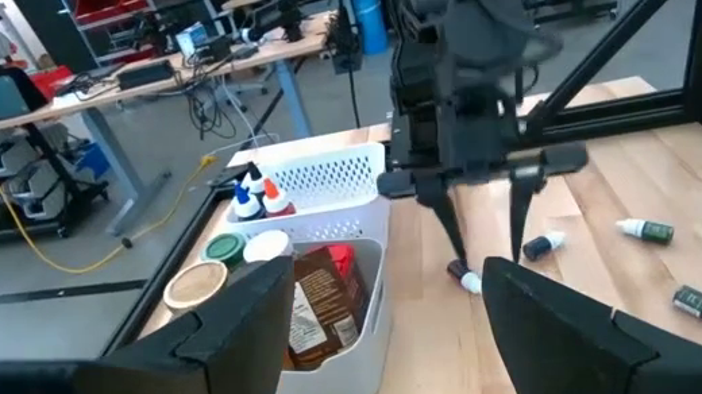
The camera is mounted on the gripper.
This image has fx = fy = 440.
**Test item: indicate whether the brown packet at <328, 312> is located left or right of the gripper. Format: JSON**
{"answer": "left"}

**How far in front of the end effector tip, along its axis, is the small red-labelled bottle at <277, 204>, in centimetres? Format: JSON**
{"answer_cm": 37.7}

**Determine, in the wrist camera frame, whether the TCP must shift up or down to point straight at the brown packet at <328, 312>. Format: JSON**
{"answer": "down"}

**Should the TCP slide left or right to align with the small red-labelled bottle at <277, 204>? Format: JSON**
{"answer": "left"}

**Forward distance along the tool axis, fingertips to the brown packet at <328, 312>, in centimetres? Format: JSON**
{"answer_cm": 22.2}

